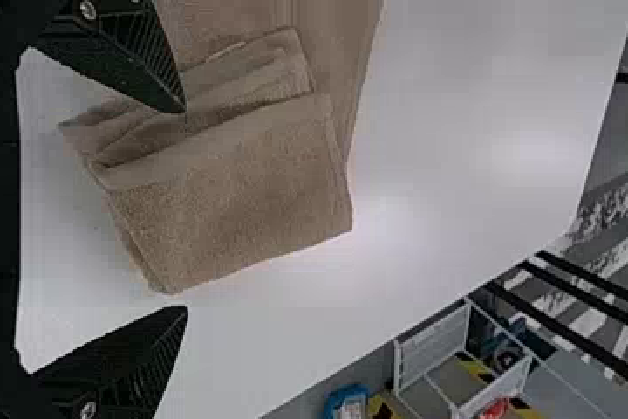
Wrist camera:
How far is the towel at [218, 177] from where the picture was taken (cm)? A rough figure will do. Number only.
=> 26
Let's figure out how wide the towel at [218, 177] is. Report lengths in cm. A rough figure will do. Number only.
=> 17
